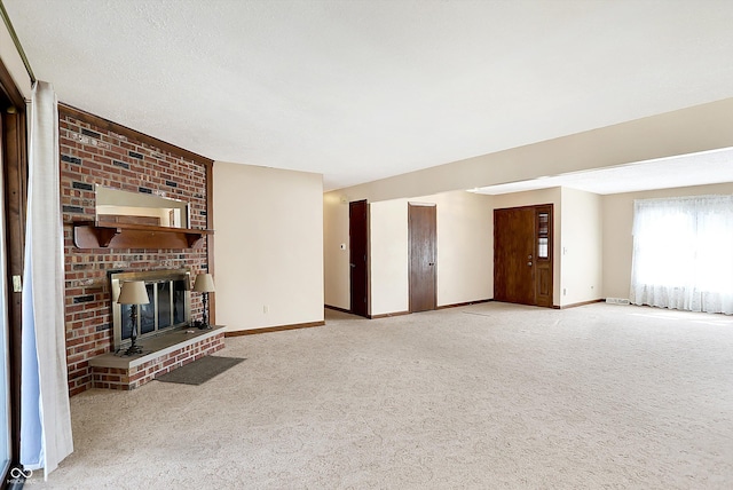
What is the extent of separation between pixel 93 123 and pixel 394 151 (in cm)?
297

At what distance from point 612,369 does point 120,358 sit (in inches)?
184

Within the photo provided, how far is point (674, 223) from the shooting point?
7191mm

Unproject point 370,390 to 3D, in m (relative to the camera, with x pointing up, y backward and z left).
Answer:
(-1.27, -3.37, -0.03)

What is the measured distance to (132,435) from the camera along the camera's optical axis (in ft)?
8.49

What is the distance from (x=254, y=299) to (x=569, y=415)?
4.04m

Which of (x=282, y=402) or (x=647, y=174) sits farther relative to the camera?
(x=647, y=174)

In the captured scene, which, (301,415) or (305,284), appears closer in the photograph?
(301,415)

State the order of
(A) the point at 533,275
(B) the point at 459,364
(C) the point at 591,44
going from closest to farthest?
(C) the point at 591,44
(B) the point at 459,364
(A) the point at 533,275

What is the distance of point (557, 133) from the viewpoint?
384 cm

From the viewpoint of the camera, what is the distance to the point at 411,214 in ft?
23.8

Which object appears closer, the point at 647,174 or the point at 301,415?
the point at 301,415

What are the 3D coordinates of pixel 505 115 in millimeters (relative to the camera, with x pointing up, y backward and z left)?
(1106, -3293, -1184)

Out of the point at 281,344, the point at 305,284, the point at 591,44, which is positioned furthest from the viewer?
the point at 305,284

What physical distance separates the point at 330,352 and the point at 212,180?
2.71m

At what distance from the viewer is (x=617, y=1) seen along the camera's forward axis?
1.77 metres

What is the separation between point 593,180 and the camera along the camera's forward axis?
641 centimetres

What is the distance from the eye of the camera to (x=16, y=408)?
216cm

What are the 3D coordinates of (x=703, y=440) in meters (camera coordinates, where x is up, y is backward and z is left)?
(-1.27, -2.52, -2.20)

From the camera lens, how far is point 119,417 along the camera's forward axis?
285cm

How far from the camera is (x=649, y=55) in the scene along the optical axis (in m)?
2.27

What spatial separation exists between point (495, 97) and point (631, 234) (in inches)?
260

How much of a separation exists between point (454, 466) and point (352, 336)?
3295 millimetres
